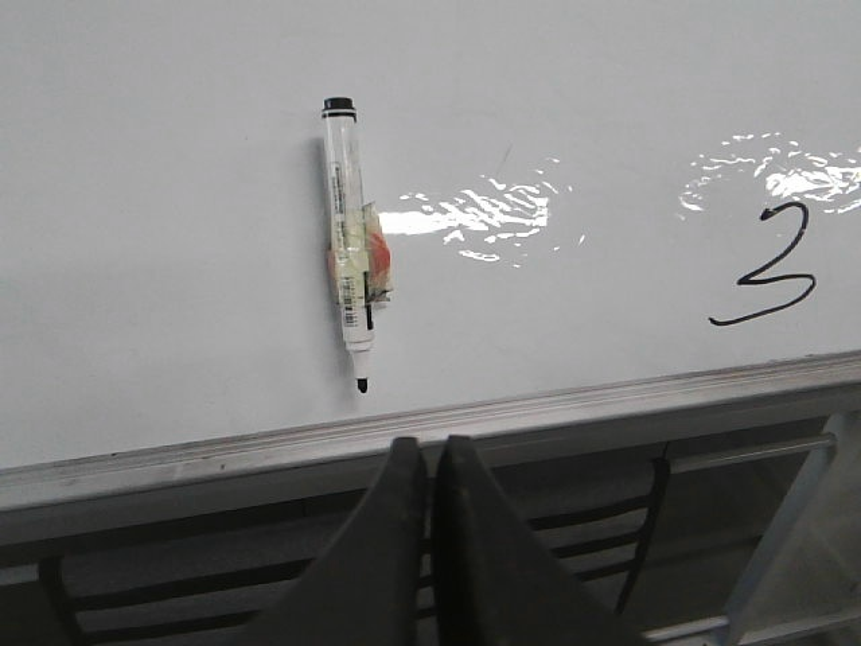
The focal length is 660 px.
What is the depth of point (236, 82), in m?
0.31
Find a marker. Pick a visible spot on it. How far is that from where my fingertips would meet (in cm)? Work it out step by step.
Where the fingertips would meet: pixel (428, 484), depth ≈ 11.6 cm
Marker: pixel (351, 263), depth ≈ 30.2 cm
Ahead = object depth - fingertip depth = 30.2 - 11.6 = 18.6 cm
Right of the fingertips ≈ -3.6 cm
Down from the fingertips ≈ -4.8 cm
Distance = sqrt(ahead^2 + right^2 + down^2) = sqrt(18.6^2 + (-3.6)^2 + (-4.8)^2) = 19.5 cm
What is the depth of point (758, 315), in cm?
37.7
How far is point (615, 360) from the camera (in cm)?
36.1
